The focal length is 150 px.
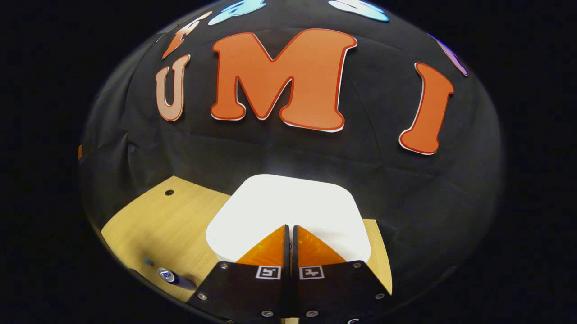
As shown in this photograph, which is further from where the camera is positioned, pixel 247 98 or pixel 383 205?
pixel 383 205

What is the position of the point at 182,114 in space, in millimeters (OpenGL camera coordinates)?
(-383, 206, -378)

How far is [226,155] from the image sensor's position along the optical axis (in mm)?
435

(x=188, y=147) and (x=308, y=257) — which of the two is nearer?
(x=308, y=257)

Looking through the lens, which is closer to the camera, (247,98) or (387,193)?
(247,98)

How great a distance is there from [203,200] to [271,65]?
59.7 centimetres

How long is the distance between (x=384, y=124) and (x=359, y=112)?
0.068m

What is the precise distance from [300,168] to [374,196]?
0.825 feet

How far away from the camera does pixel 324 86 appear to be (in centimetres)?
25.1

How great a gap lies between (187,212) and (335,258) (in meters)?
0.575

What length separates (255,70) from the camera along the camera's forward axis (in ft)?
0.842

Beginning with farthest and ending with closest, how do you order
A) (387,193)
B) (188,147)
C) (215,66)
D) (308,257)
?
(188,147) > (387,193) > (215,66) > (308,257)

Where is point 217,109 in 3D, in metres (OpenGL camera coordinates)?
(-0.200, 0.179, -0.338)

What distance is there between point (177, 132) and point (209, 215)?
0.391 m

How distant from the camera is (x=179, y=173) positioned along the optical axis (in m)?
0.599

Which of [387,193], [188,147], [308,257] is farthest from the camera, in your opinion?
[188,147]

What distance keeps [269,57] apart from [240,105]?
15.6 centimetres

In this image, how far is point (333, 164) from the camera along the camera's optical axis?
0.357m

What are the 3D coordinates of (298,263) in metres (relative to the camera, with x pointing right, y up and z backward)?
(0.006, -0.073, -0.074)

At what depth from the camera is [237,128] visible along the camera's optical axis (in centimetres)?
36.5

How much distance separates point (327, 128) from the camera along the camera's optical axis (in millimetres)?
305

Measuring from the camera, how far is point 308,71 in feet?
0.783

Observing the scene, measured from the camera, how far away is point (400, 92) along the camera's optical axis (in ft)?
0.676
